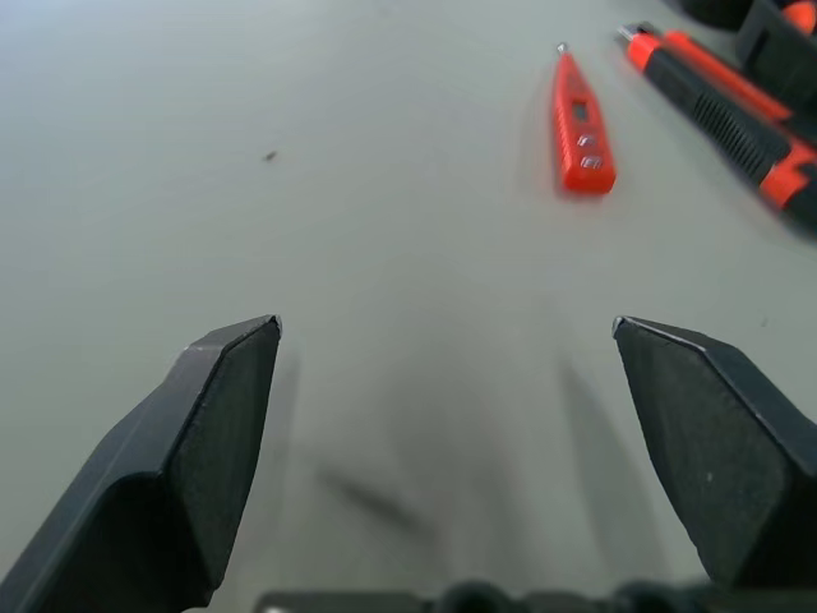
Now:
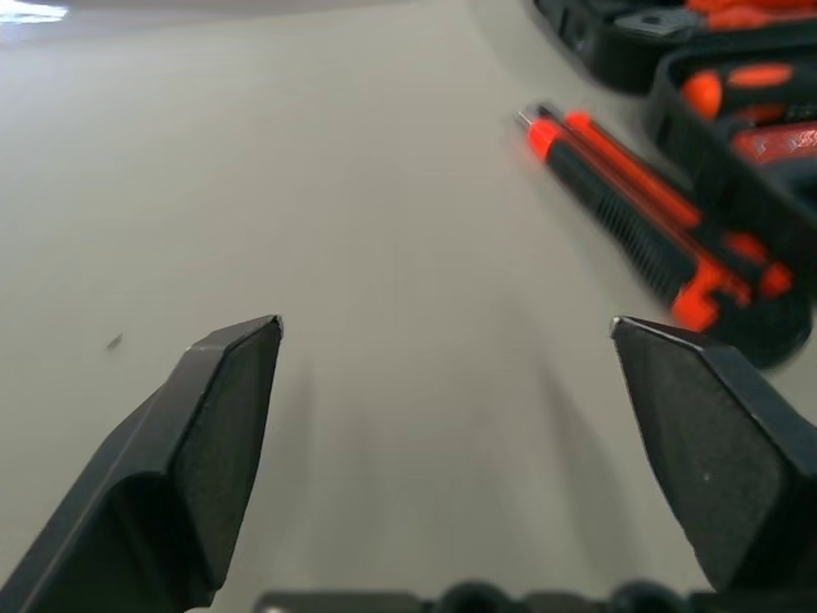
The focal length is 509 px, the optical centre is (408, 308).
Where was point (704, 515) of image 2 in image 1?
on the gripper
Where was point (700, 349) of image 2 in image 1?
on the gripper
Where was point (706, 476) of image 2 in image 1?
on the gripper
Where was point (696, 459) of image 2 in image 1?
on the gripper
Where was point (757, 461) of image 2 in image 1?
on the gripper
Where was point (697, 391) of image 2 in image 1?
on the gripper
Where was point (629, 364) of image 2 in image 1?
on the gripper
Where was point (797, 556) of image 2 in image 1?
on the gripper
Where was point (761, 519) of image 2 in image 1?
on the gripper
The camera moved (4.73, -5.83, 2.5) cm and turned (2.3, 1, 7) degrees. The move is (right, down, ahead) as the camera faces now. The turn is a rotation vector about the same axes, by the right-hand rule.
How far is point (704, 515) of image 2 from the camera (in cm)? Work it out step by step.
Same point in image 1: it moves with the camera, so can't triangulate
Depth by eye ≈ 7.3 cm
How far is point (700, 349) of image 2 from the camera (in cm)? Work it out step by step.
Same point in image 1: it moves with the camera, so can't triangulate
Depth by eye ≈ 7.6 cm
